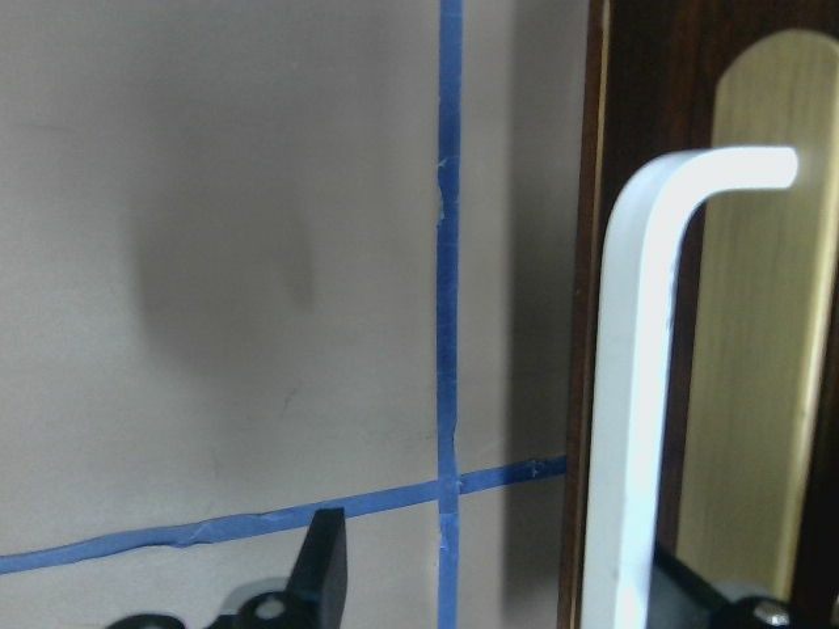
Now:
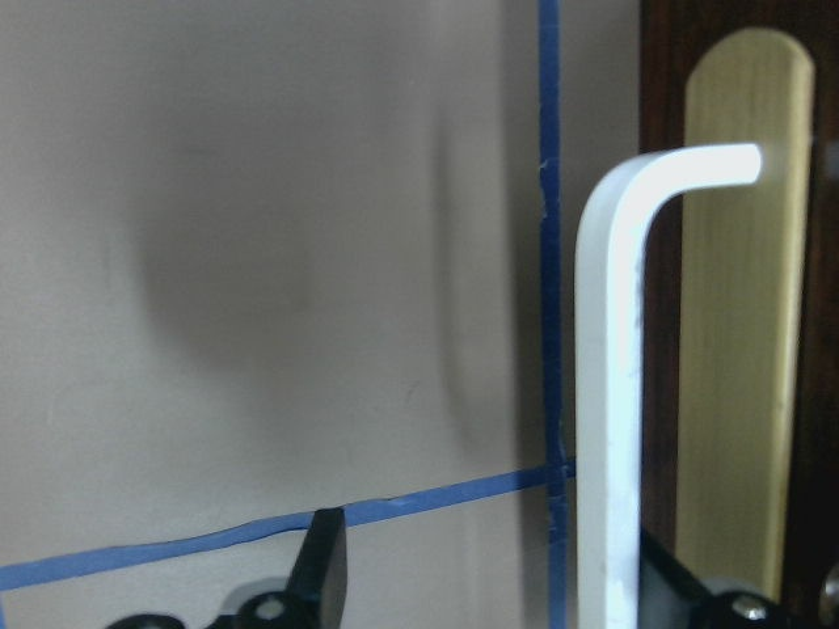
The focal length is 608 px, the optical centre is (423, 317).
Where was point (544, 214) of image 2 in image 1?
[442, 215]
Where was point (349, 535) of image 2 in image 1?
[215, 551]
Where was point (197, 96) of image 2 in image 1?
[44, 64]
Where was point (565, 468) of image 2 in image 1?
[458, 484]
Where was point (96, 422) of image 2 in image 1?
out of view
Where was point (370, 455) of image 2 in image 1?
[241, 466]
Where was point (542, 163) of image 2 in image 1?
[440, 161]
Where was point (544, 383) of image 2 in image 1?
[438, 394]
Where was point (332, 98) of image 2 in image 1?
[203, 77]
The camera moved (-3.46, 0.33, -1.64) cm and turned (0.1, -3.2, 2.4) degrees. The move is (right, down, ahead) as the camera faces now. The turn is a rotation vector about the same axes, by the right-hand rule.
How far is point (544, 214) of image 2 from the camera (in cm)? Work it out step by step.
In image 1: (442, 215)
Lens distortion: small
Without the rotation = (442, 215) rotated by (-0.1, 3.2, -2.4) degrees = (472, 214)
Shift in x = 472 - 544 = -72 px
Pixels from centre = 472 - 423 = 49 px
Depth = (focal length × move right - pixels from centre × move ahead) / shift = (608 × (-3.46) - 49 × (-1.64)) / (-72) = (-2103.68 - (-80.36)) / (-72) = -2023.32 / (-72) = 28.1 cm
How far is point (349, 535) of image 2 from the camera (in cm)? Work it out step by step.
In image 1: (215, 551)
Lens distortion: small
Without the rotation = (215, 551) rotated by (-0.1, 3.2, -2.4) degrees = (262, 556)
Shift in x = 262 - 349 = -87 px
Pixels from centre = 262 - 423 = -161 px
Depth = (focal length × move right - pixels from centre × move ahead) / shift = (608 × (-3.46) - (-161) × (-1.64)) / (-87) = (-2103.68 - 264.04) / (-87) = -2367.72 / (-87) = 27.2 cm
